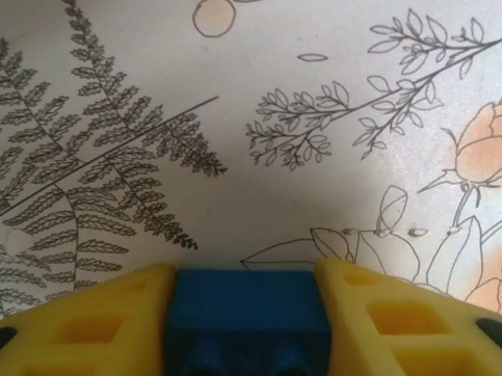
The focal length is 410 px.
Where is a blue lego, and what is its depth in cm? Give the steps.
Location: (238, 325)
Edges: (166, 325), (328, 325)
Apparent span = 328 - 166 = 162 px
Real span ≈ 3.1 cm
Depth = focal length * real span / apparent span = 410 * 3.1 / 162 = 7.8 cm
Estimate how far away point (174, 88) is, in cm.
8.4
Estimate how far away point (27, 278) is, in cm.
9.5
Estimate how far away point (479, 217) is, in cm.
9.0
